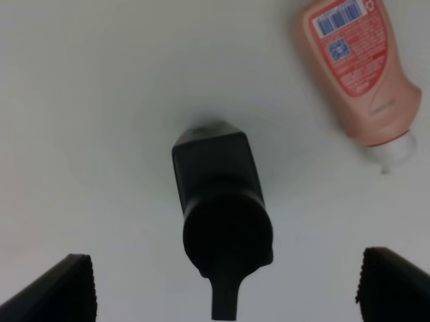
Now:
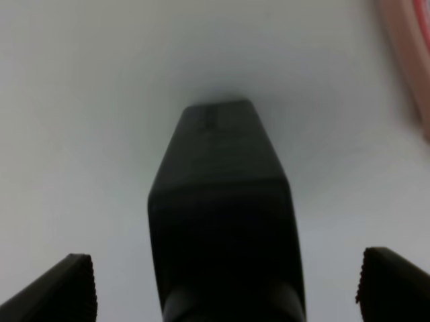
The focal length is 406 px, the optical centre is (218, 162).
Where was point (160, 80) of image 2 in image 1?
[167, 113]
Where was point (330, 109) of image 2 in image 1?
[281, 122]
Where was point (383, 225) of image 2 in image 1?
[332, 202]
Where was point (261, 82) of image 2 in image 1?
[233, 109]
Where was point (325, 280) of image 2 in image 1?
[297, 250]
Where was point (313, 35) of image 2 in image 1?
[263, 76]
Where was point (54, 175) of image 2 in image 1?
[97, 185]
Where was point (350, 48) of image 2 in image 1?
[288, 82]
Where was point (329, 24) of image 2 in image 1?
[272, 69]
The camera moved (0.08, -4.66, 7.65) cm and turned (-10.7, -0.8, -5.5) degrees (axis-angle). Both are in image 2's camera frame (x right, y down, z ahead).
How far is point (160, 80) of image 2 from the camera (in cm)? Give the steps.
Same point in image 1: (167, 113)
Lens distortion: small
With the camera's turn undone = (167, 113) rotated by (10.7, 0.8, 5.5) degrees = (180, 29)
Shift in y = 29 − 80 = -51 px
Pixels from centre = 29 − 162 = -133 px
Depth = (focal length × move down − pixels from centre × move ahead) / shift = (406 × (-4.66) − (-133) × 7.65) / (-51) = (-1891.96 − (-1017.45)) / (-51) = -874.51 / (-51) = 17.1 cm
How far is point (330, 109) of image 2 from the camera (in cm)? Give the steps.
Same point in image 1: (281, 122)
Lens distortion: small
With the camera's turn undone = (281, 122) rotated by (10.7, 0.8, 5.5) degrees = (297, 50)
Shift in y = 50 − 109 = -59 px
Pixels from centre = 50 − 162 = -112 px
Depth = (focal length × move down − pixels from centre × move ahead) / shift = (406 × (-4.66) − (-112) × 7.65) / (-59) = (-1891.96 − (-856.8)) / (-59) = -1035.16 / (-59) = 17.5 cm
